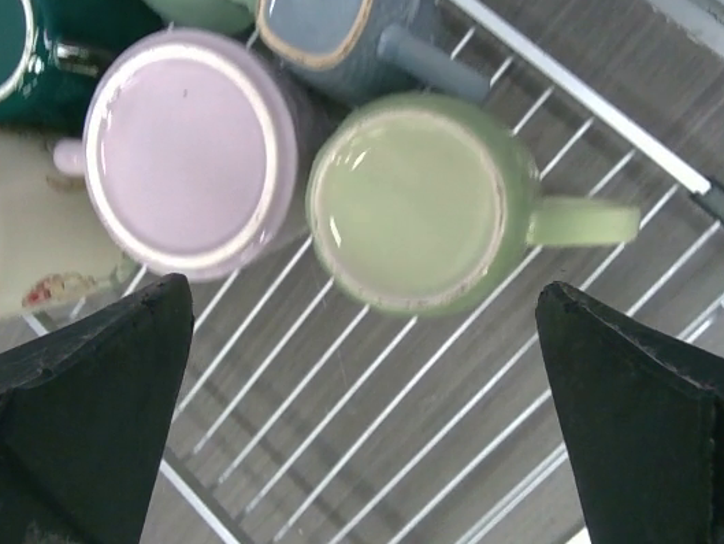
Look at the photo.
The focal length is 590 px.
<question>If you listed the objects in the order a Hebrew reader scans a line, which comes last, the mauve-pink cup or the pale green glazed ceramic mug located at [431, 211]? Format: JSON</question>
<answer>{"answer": "the mauve-pink cup"}</answer>
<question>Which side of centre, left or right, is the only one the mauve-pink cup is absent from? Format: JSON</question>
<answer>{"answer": "right"}</answer>
